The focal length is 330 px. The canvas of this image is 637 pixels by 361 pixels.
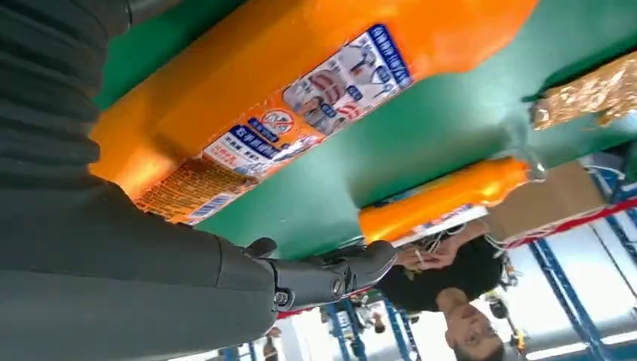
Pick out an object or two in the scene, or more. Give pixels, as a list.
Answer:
- bottle [300,68]

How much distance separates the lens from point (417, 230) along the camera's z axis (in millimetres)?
541

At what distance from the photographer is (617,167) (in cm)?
68.3
